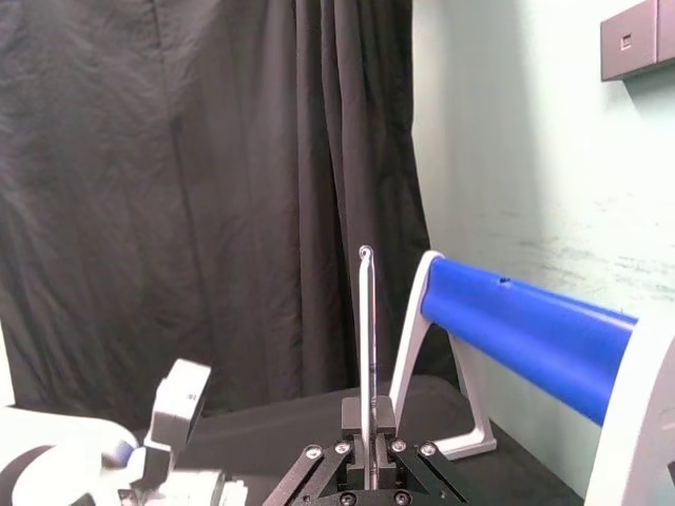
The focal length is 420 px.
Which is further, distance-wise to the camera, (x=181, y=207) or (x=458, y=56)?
(x=181, y=207)

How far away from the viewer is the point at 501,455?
53.4 cm

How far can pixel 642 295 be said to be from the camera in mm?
645

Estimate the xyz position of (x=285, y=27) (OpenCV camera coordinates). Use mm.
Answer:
(-144, -592, 1053)

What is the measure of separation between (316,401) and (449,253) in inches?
27.41

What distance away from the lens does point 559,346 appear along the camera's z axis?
29.0cm

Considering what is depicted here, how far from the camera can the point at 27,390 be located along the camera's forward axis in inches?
51.34

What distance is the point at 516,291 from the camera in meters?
0.340

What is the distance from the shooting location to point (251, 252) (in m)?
1.173

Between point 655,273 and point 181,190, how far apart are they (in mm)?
1097

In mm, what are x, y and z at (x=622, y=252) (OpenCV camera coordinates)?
(458, -12, 671)

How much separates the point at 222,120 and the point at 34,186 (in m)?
0.614

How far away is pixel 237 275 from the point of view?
46.71 inches

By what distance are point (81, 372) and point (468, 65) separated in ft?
4.650

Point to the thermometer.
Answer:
(366,337)

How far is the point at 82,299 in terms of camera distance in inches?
49.24

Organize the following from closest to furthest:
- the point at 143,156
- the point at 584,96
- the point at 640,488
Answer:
1. the point at 640,488
2. the point at 584,96
3. the point at 143,156

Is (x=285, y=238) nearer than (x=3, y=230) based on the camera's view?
Yes
